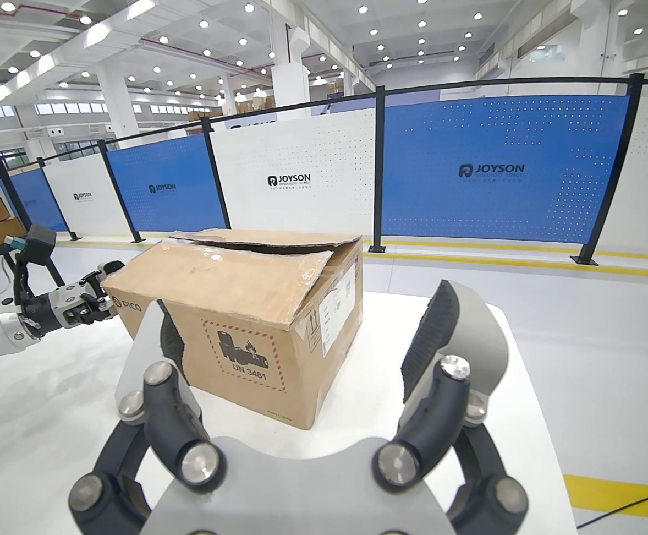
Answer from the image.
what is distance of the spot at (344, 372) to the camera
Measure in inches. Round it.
15 in

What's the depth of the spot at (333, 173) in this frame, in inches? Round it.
86 in

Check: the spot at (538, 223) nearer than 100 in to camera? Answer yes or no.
Yes

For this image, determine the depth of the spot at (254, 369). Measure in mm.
288 mm

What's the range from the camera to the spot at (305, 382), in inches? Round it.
11 in

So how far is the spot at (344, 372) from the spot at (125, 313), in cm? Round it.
32 cm

